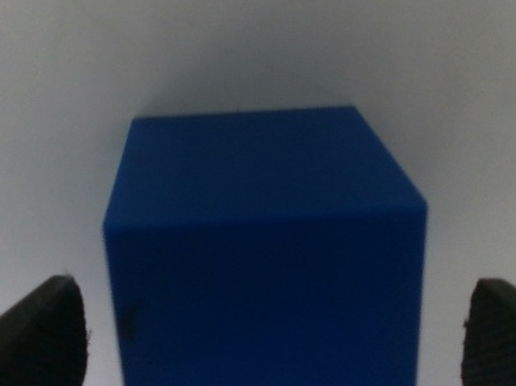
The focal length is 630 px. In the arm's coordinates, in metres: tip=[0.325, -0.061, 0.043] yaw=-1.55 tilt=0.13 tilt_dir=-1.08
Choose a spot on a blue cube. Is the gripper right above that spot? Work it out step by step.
Blue cube: pixel (264, 225)
Spot straight below the gripper: (272, 328)
Gap right in the image ≈ -0.004 m
Gap up in the image ≈ 0.029 m
Image right, in the arm's axes = (cos(yaw), sin(yaw)) = (cos(-1.55), sin(-1.55)) = (0.021, -1.000)
Image up, in the arm's axes = (-sin(yaw), cos(yaw)) = (1.000, 0.021)
Move = gap right × image right + gap up × image up = -0.004 × (0.021, -1.000) + 0.029 × (1.000, 0.021) = (0.029, 0.005) m
New position = tip + move = (0.325, -0.061) + (0.029, 0.005) = (0.354, -0.056) m
Distance to move = √(0.029² + 0.005²) = 0.029 m
Lined up (within 0.02 m)? 0.029 ≥ 0.02, so no
